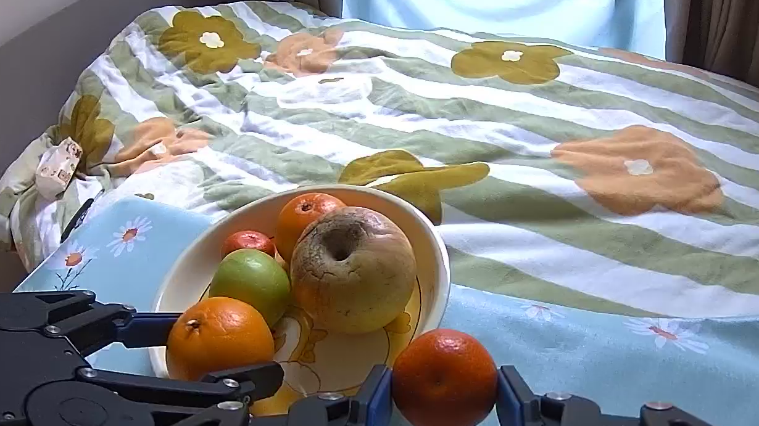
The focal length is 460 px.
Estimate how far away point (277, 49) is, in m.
1.184
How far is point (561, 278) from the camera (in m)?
0.543
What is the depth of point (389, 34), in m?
1.109
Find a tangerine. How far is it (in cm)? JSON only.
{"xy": [445, 381], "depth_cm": 12.9}
